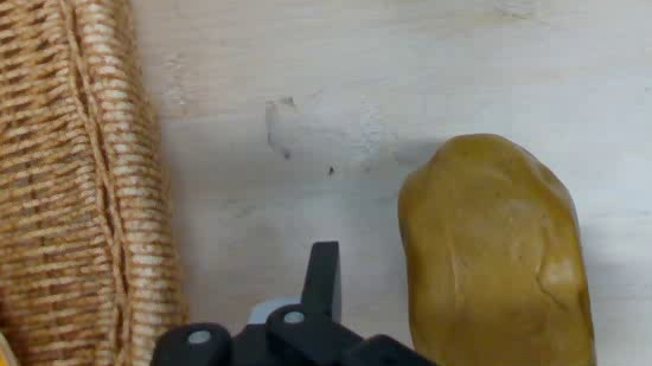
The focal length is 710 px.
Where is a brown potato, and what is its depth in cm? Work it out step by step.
Location: (498, 257)
Endpoints: (406, 265), (581, 246)
Apparent span = √((581 − 406)² + (265 − 246)²) = 176 px
Physical span ≈ 4.5 cm
Distance from the camera = focal length × physical span / apparent span = 710 × 4.5 / 176 = 18.2 cm
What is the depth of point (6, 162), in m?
0.243
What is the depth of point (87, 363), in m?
0.234
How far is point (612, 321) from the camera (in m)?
0.220
